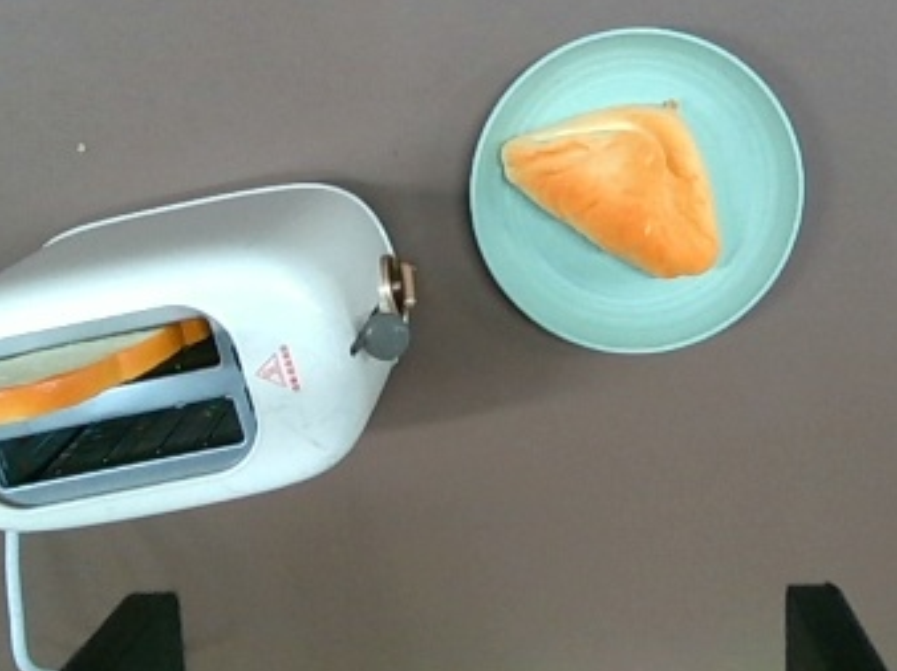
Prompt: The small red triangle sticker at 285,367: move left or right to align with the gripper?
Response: Right

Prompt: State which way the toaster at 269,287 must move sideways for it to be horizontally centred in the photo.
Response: Right

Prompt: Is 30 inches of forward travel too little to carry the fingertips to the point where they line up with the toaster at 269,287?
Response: No

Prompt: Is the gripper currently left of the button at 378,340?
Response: No

